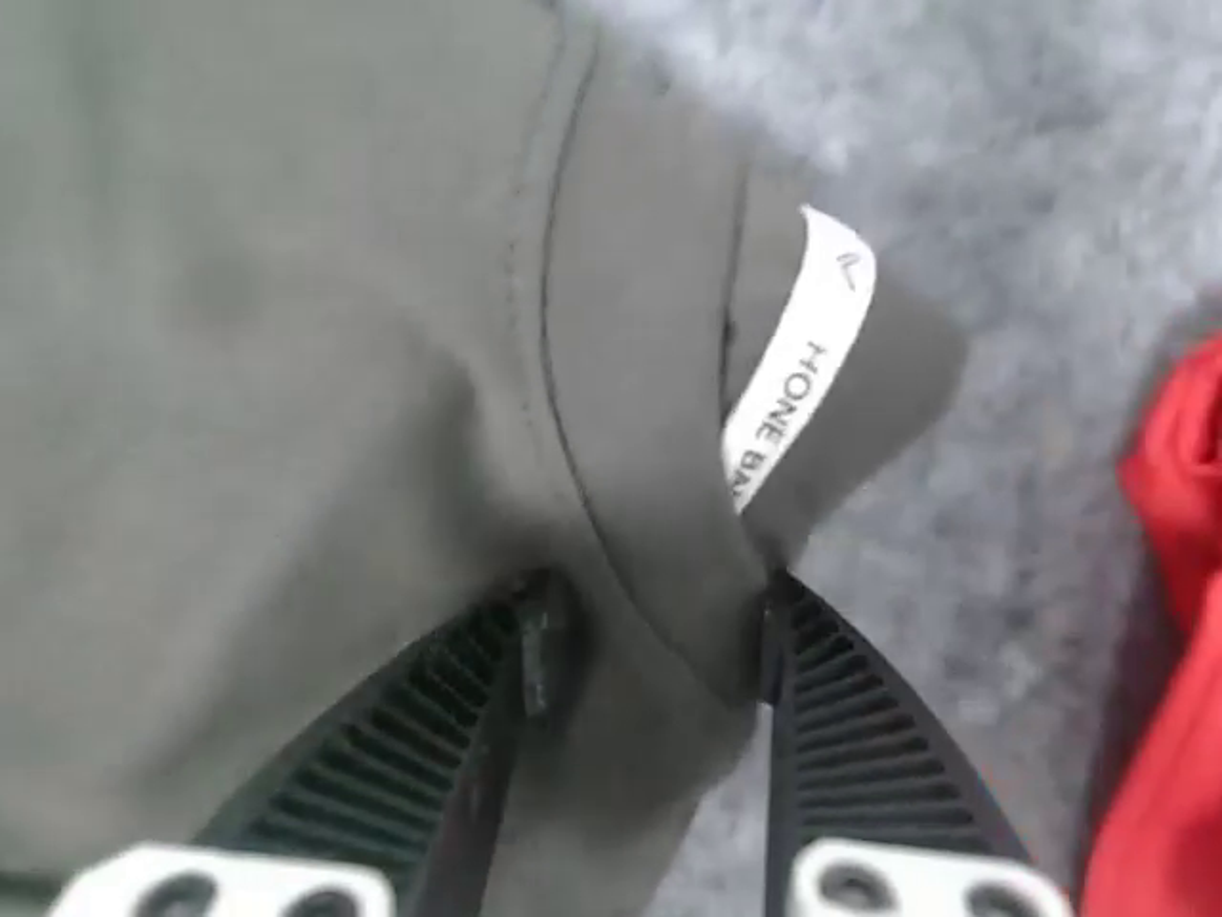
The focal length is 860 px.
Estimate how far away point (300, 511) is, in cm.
11.7
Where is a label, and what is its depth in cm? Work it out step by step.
Location: (793, 365)
Edges: (749, 502), (846, 227)
Size in pixels = sqrt((846 - 749)**2 + (502 - 227)**2) = 292 px
Actual size ~ 4.1 cm
Depth = focal length * actual size / size in pixels = 860 * 4.1 / 292 = 12.1 cm
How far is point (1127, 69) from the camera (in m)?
0.123
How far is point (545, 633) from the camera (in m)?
0.115
